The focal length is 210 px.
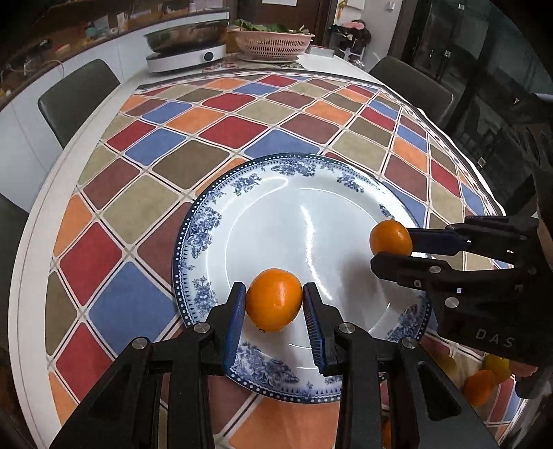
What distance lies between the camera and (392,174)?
0.234 meters

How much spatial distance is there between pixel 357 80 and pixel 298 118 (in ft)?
1.317

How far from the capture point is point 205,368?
0.204 feet

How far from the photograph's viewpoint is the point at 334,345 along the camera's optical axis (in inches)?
2.82

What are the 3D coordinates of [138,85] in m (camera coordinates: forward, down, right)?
(0.373, -0.399, -0.362)

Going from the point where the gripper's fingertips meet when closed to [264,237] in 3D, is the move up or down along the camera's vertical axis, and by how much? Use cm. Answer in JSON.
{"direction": "up", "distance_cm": 3.3}

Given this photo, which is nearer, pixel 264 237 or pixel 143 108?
pixel 264 237

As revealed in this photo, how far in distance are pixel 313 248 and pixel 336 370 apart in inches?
4.30

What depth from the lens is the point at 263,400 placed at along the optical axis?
0.108m

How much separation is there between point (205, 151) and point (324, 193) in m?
0.140

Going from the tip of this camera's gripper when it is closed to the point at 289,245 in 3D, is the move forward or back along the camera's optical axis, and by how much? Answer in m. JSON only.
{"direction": "forward", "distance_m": 0.035}

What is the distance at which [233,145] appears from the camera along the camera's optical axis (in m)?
0.230

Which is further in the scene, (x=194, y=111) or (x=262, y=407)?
(x=194, y=111)

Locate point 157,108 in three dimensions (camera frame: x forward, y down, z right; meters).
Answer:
(0.285, -0.223, -0.206)

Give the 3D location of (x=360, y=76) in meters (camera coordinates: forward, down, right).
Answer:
(0.507, -0.515, 0.281)

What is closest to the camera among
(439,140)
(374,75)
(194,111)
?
(194,111)

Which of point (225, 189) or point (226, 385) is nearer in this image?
point (226, 385)

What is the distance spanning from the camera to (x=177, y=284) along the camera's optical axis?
13.1 cm

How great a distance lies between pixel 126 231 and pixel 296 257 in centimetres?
15.4

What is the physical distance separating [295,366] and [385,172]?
0.776 feet

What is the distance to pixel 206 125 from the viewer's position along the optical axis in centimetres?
25.3

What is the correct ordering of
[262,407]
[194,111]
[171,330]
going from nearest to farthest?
[262,407]
[171,330]
[194,111]

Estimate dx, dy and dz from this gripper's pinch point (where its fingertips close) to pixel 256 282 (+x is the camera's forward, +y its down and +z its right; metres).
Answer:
(-0.017, -0.009, -0.009)

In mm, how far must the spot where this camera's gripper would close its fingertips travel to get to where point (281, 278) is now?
21

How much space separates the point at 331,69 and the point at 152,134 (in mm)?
578

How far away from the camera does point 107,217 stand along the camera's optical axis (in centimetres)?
16.8

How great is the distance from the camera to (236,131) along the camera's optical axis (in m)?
0.247
